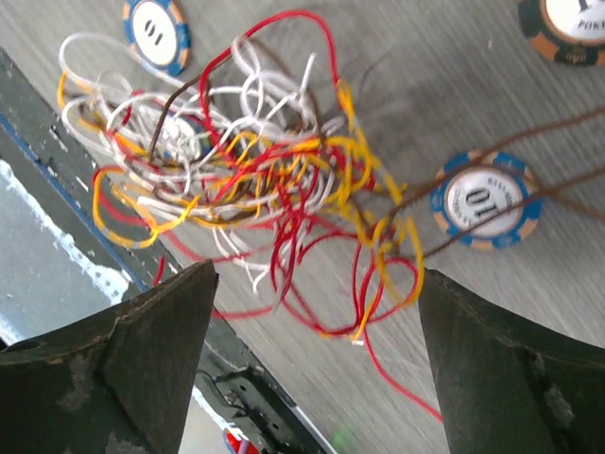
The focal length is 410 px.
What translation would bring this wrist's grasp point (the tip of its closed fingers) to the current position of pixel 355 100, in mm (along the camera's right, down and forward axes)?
(17, -67, 11)

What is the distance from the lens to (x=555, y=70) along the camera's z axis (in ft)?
0.395

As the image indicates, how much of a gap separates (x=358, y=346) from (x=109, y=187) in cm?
19.8

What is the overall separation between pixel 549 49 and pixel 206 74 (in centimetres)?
13.8

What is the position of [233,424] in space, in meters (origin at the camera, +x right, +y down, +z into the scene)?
(-0.058, 0.169, 0.350)

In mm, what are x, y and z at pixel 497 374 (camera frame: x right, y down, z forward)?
(40, 30, 80)

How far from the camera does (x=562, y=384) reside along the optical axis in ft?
0.192

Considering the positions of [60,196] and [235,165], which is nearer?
[235,165]

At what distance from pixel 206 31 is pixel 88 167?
15.7cm

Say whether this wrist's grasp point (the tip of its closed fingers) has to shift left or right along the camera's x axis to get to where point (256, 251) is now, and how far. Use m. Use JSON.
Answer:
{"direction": "left", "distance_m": 0.031}

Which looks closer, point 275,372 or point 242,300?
point 242,300

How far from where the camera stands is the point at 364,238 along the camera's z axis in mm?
191

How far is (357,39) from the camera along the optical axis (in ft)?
0.485

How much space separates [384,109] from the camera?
0.156 meters

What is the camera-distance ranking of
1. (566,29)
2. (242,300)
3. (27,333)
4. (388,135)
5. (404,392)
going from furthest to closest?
(27,333)
(242,300)
(404,392)
(388,135)
(566,29)

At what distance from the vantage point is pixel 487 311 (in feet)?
0.319

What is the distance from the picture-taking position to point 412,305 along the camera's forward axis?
0.644ft

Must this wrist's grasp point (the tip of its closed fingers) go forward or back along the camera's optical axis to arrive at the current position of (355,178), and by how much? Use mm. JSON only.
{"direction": "forward", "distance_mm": 26}

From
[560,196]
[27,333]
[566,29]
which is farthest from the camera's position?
[27,333]

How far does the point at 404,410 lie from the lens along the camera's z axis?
0.786 feet

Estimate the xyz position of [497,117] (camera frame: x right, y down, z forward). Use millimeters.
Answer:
(67, -37, 135)

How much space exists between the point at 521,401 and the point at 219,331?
260mm

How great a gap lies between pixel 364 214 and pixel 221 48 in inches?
3.81

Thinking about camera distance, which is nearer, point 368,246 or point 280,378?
point 368,246

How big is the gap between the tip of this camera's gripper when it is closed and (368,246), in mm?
51

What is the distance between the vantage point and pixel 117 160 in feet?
0.838

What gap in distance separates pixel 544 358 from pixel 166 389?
8.8cm
